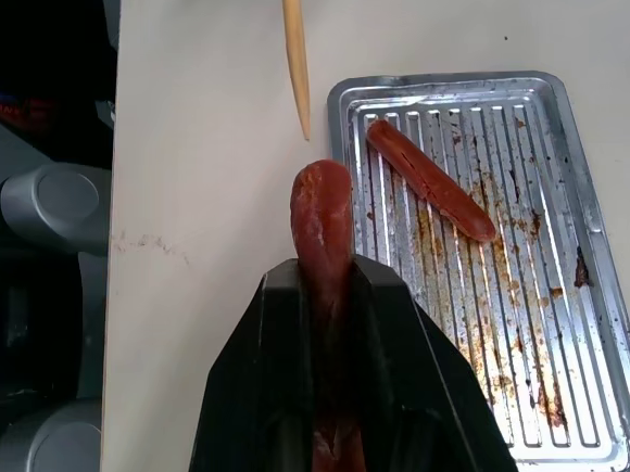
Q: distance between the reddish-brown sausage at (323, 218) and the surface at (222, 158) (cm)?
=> 19.9cm
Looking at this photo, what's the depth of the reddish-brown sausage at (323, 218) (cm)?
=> 8.9cm
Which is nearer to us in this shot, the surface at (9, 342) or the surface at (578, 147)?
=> the surface at (578, 147)
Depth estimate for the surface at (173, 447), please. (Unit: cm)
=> 22.7cm
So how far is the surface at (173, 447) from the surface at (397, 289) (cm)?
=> 20.6cm
